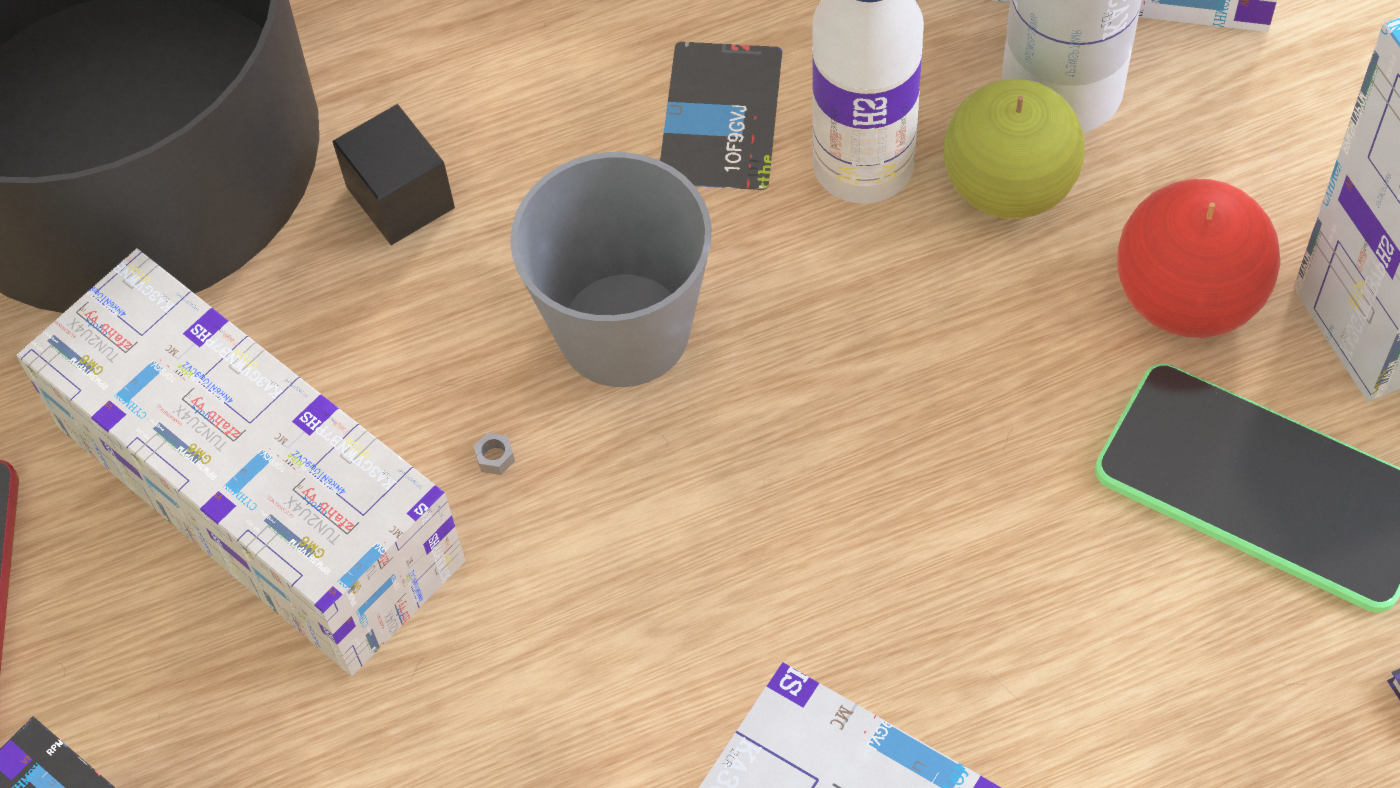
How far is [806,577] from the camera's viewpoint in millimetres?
1026

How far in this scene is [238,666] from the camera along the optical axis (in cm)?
101.7

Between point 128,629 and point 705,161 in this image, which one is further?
point 705,161

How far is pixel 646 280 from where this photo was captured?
1.100 metres

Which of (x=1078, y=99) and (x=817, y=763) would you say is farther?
(x=1078, y=99)

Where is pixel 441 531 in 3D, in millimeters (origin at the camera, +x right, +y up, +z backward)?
(-110, -59, -998)

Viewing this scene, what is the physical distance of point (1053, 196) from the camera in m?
1.081

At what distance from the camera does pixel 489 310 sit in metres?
1.101

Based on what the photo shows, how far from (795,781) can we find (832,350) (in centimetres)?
21.0

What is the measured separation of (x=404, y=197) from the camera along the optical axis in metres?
1.097

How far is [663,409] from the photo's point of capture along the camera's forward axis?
1071 mm

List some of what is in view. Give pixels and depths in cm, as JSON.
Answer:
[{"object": "cup", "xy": [614, 263], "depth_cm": 109.6}, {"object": "card", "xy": [722, 114], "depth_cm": 114.9}]

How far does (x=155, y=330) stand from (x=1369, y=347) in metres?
0.534

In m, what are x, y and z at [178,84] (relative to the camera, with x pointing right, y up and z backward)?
(-0.261, 0.155, -1.169)

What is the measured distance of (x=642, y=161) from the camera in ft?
3.414

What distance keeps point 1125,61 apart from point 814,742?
360mm

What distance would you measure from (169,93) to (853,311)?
362 mm

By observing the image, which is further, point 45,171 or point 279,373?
point 45,171
